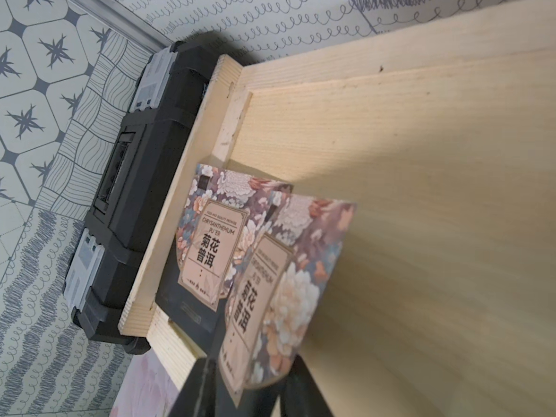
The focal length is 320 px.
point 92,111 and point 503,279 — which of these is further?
point 92,111

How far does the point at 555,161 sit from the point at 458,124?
0.027 m

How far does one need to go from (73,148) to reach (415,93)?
56.2 cm

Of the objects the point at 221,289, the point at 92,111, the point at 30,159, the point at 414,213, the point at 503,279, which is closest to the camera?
the point at 503,279

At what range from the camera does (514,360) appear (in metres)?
0.082

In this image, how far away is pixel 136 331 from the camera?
19.7cm

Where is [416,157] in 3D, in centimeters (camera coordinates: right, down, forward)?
(4.7, -1.7, 11.6)

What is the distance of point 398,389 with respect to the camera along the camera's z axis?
0.320ft

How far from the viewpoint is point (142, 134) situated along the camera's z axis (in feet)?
1.378

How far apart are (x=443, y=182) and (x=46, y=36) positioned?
58.9 centimetres

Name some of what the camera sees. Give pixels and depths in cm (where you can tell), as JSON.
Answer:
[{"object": "shelf", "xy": [482, 209], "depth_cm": 9.8}, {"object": "tilted black packet", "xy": [280, 288]}]

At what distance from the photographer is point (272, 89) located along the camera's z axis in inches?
7.26

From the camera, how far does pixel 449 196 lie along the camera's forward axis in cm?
10.6

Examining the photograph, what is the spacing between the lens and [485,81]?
107mm

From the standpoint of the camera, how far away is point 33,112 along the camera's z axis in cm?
45.8

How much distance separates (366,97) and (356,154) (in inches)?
0.97

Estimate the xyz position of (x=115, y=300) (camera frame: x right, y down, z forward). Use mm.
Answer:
(-207, 107, 384)
